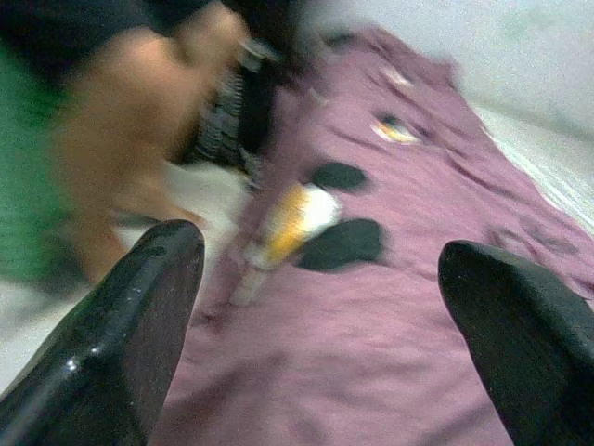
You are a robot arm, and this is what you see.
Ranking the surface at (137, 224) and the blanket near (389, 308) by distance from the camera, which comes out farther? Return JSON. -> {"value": "surface at (137, 224)"}
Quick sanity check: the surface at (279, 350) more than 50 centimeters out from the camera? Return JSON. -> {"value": false}
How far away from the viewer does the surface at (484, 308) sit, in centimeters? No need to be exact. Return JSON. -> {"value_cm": 8}
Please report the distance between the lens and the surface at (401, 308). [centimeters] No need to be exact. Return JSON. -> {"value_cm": 30}
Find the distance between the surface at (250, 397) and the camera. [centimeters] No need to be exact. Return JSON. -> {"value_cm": 28}
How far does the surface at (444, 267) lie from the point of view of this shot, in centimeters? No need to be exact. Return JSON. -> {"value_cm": 10}
